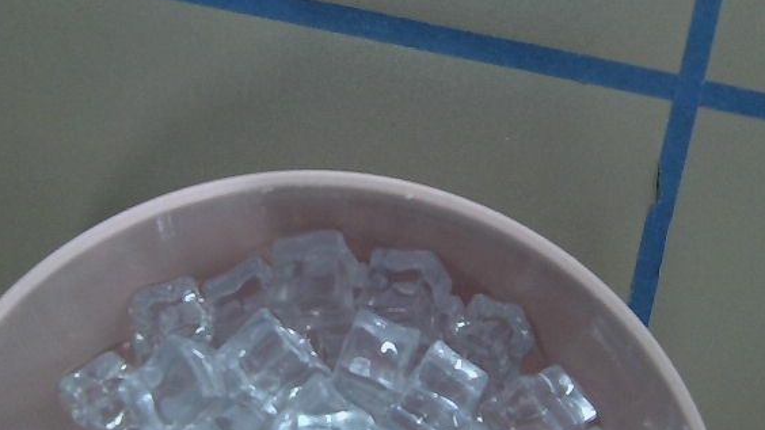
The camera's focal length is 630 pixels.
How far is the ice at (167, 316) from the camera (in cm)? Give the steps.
Actual size ≈ 2.2 cm
Edge pixels: (133, 328), (204, 305)
Size in pixels = √((204 - 133)² + (328 - 305)²) = 75 px
Distance = focal length × actual size / size in pixels = 630 × 2.2 / 75 = 18.5 cm
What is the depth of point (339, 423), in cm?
16.4
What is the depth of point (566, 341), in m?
0.180
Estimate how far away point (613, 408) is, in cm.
17.9
